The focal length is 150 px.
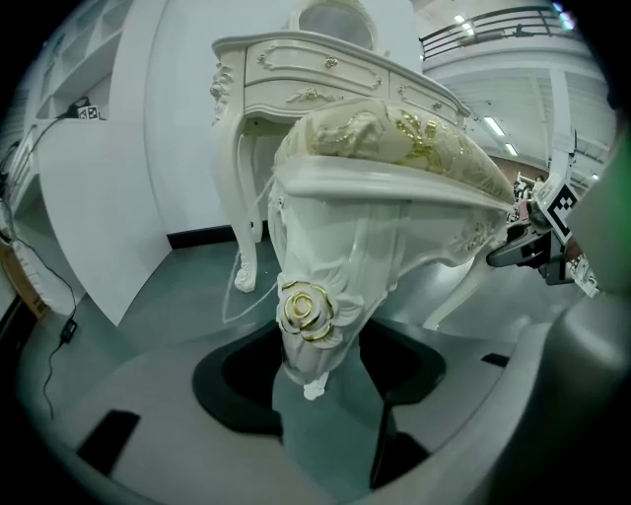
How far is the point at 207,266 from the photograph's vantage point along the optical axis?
2.017ft

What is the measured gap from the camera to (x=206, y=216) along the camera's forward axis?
2.292 ft

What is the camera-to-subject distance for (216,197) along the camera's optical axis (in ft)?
2.183

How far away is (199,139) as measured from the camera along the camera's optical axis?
1.625 feet

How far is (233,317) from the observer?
42.3 centimetres

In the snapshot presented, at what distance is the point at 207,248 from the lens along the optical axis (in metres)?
0.727

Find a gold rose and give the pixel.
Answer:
(306,311)

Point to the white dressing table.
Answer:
[324, 79]

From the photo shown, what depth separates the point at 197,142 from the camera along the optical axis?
501 mm

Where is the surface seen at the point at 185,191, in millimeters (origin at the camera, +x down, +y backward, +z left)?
(-311, -605, 693)

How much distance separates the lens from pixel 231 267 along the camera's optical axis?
2.000 feet

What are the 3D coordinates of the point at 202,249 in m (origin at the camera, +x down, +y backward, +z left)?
(-0.009, -0.724, 0.650)
